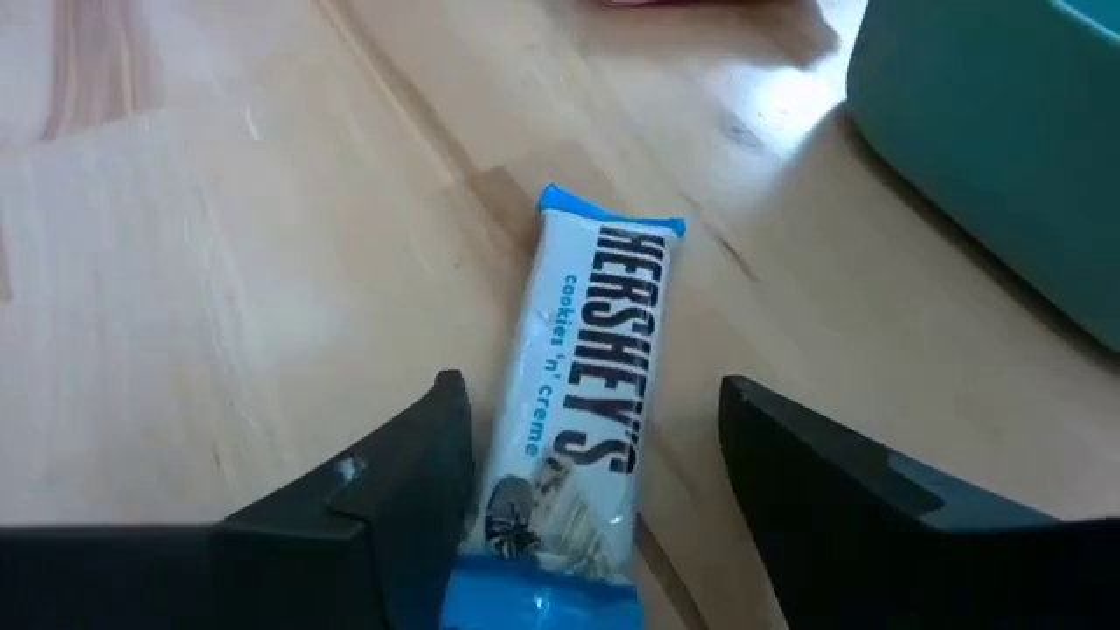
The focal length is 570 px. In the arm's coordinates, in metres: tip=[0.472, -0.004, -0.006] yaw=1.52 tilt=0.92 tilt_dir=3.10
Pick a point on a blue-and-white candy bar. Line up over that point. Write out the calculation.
Blue-and-white candy bar: pixel (587, 394)
Spot straight below the gripper: (612, 406)
Error right in the image ≈ -0.006 m
Error up in the image ≈ -0.001 m
Image right, in the arm's axes = (cos(yaw), sin(yaw)) = (cos(1.52), sin(1.52)) = (0.051, 0.999)
Image up, in the arm's axes = (-sin(yaw), cos(yaw)) = (-0.999, 0.051)
Move = error right × image right + error up × image up = -0.006 × (0.051, 0.999) + (-0.001) × (-0.999, 0.051) = (0.001, -0.006) m
Target = tip + move = (0.472, -0.004) + (0.001, -0.006) = (0.473, -0.010) m
Length of the move = √(0.001² + (-0.006)²) = 0.006 m
Lined up to begin with (within 0.02 m)? 0.006 < 0.02, so yes
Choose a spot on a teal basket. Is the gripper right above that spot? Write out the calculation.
Teal basket: pixel (998, 139)
Spot straight below the gripper: (612, 406)
Error right in the image ≈ 0.078 m
Error up in the image ≈ 0.046 m
Image right, in the arm's axes = (cos(yaw), sin(yaw)) = (cos(1.52), sin(1.52)) = (0.051, 0.999)
Image up, in the arm's axes = (-sin(yaw), cos(yaw)) = (-0.999, 0.051)
Move = error right × image right + error up × image up = 0.078 × (0.051, 0.999) + 0.046 × (-0.999, 0.051) = (-0.042, 0.080) m
Target = tip + move = (0.472, -0.004) + (-0.042, 0.080) = (0.430, 0.076) m
Length of the move = √((-0.042)² + 0.080²) = 0.090 m
Lined up (within 0.02 m)? 0.090 ≥ 0.02, so no
